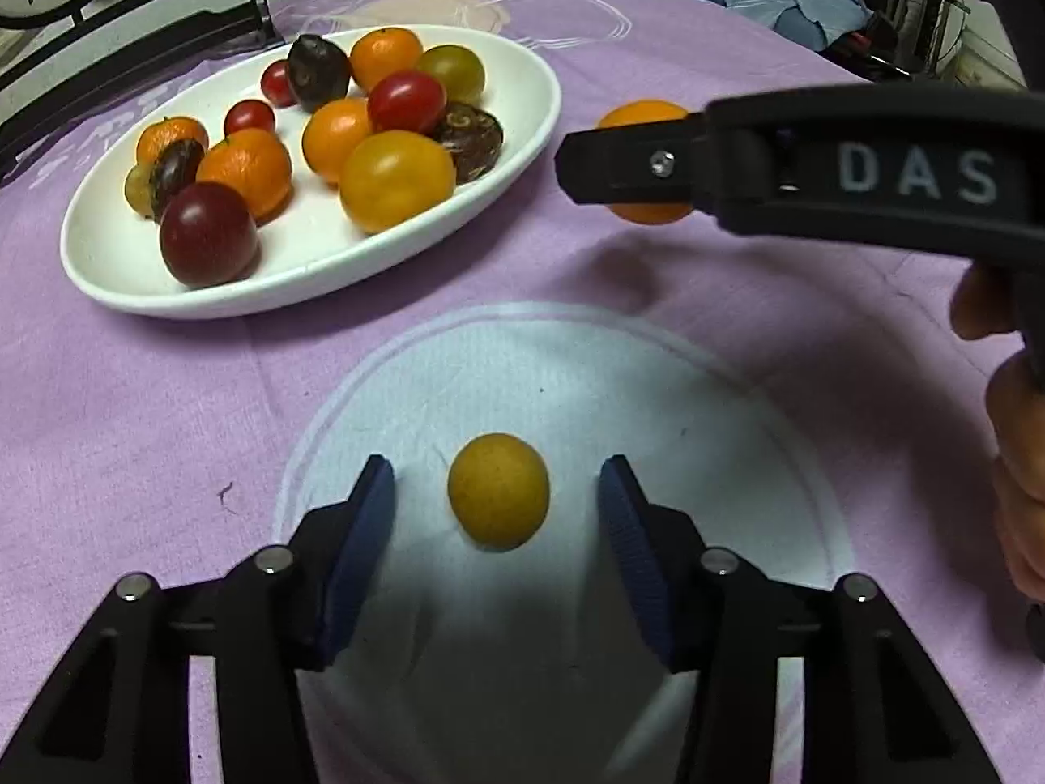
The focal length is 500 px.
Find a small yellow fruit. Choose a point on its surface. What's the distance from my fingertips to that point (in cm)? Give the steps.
Where the fingertips would meet: at (493, 467), depth ≈ 13.1 cm
Small yellow fruit: at (497, 502), depth ≈ 10.8 cm
Forward = object depth - fingertip depth = 10.8 - 13.1 = -2.3 cm
Right of the fingertips ≈ 0.1 cm
Down from the fingertips ≈ 0.2 cm
Total distance = sqrt(forward^2 + right^2 + down^2) = sqrt((-2.3)^2 + 0.1^2 + 0.2^2) = 2.3 cm
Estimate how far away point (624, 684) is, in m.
0.09
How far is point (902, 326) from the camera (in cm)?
15.3
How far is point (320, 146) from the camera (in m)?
0.18
